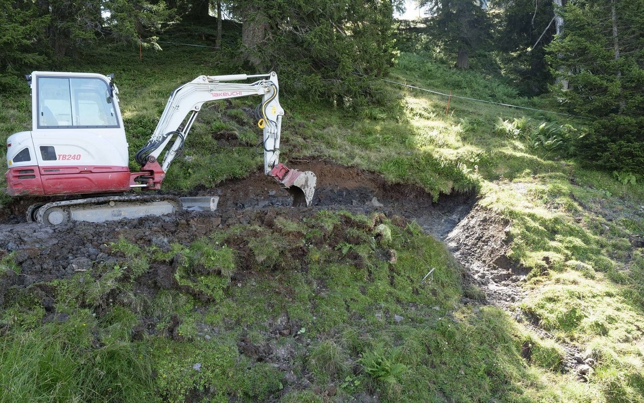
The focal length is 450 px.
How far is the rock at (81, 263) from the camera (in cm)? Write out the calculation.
Edges: (71, 264), (91, 264)
Actual size: about 24.9 cm
Size in the image = 91 - 71 = 20 px
Depth = focal length * actual size / size in the image = 450 * 24.9 / 20 = 560.2 cm
